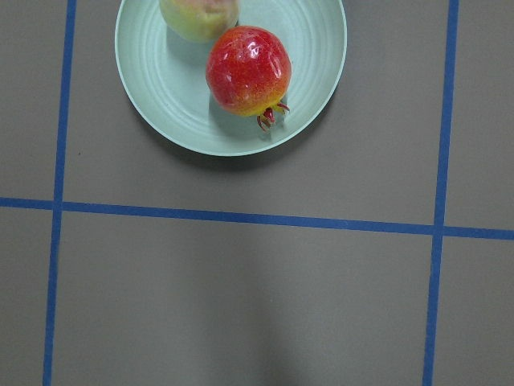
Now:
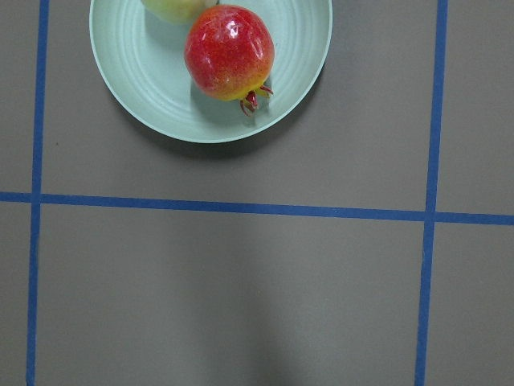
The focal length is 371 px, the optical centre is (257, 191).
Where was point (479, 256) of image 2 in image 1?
[486, 269]
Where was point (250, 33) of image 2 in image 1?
[270, 53]
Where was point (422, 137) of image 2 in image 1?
[431, 154]
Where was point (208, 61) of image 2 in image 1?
[229, 79]
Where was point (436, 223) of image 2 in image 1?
[444, 237]
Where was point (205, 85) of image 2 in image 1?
[225, 101]
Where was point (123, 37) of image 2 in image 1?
[146, 53]
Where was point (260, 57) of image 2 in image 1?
[279, 76]
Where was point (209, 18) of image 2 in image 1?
[231, 39]
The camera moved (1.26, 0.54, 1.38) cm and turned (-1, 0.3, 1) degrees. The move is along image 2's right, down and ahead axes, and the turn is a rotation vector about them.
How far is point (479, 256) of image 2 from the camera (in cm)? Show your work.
Match in image 1: (486, 269)
Lens distortion: small
Corrected for the turn = (486, 269) rotated by (1, -0.3, -1) degrees = (484, 258)
Shift in x = 484 - 479 = 5 px, too small to triangulate
Depth by eye ~ 36.9 cm
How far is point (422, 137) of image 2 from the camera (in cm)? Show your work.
Match in image 1: (431, 154)
Lens distortion: small
Corrected for the turn = (431, 154) rotated by (1, -0.3, -1) degrees = (428, 145)
Shift in y = 145 - 137 = 8 px, too small to triangulate
Depth by eye ~ 36.8 cm
